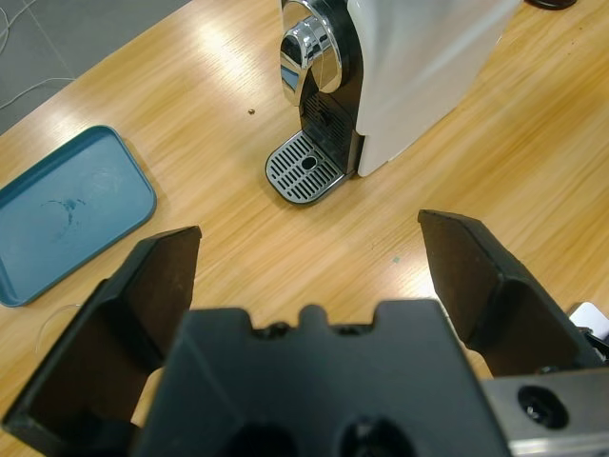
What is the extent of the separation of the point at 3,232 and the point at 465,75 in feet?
2.029

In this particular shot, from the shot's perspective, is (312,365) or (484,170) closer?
(312,365)

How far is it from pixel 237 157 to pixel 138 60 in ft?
0.782

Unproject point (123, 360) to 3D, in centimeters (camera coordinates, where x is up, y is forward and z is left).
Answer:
(-3.1, 7.7, 5.2)

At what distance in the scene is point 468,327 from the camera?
8.8 cm

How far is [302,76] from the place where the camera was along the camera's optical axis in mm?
208

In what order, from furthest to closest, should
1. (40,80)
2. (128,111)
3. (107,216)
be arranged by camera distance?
(40,80) → (128,111) → (107,216)

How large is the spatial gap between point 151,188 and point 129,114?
13.4 cm

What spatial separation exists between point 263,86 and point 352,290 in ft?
1.035

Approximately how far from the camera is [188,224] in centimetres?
36.5

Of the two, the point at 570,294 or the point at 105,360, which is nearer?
the point at 105,360

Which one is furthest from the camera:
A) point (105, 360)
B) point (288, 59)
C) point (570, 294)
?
point (570, 294)

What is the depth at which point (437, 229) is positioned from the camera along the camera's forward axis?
109 mm

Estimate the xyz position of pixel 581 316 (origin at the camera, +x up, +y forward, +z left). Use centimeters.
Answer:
(-7.7, 30.4, -29.8)

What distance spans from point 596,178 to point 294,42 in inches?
16.05

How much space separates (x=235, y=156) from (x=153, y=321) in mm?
337

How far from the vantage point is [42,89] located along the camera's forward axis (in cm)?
141.5

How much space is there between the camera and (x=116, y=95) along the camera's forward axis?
0.416m

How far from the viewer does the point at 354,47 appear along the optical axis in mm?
189

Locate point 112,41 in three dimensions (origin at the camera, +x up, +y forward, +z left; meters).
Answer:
(1.083, 1.456, 1.045)

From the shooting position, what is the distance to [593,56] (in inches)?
15.35

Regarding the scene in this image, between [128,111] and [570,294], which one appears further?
[128,111]

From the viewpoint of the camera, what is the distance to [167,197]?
14.75 inches
